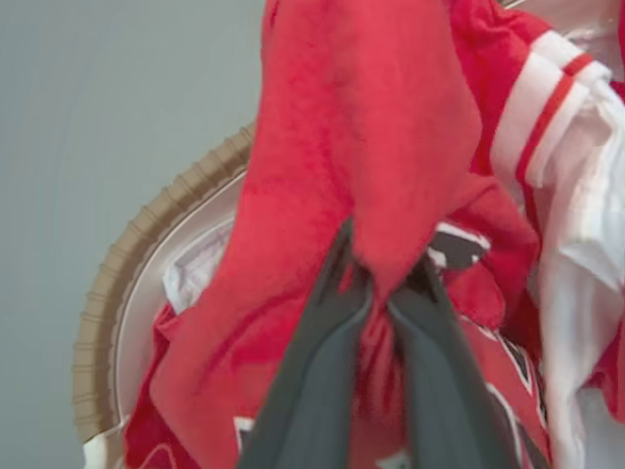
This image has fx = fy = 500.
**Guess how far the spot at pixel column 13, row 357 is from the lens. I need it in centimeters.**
Depth: 34.4 centimeters.

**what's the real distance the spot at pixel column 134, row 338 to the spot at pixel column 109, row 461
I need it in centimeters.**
Just about 3.6 centimeters.

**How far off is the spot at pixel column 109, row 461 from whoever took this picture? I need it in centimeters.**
14.8 centimeters or so.

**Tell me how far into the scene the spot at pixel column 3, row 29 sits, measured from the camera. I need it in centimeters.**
38.4 centimeters, roughly.

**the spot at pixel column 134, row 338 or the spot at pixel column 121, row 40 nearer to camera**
Pretty sure it's the spot at pixel column 134, row 338.

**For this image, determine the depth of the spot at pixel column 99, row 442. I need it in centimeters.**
Around 15.1 centimeters.

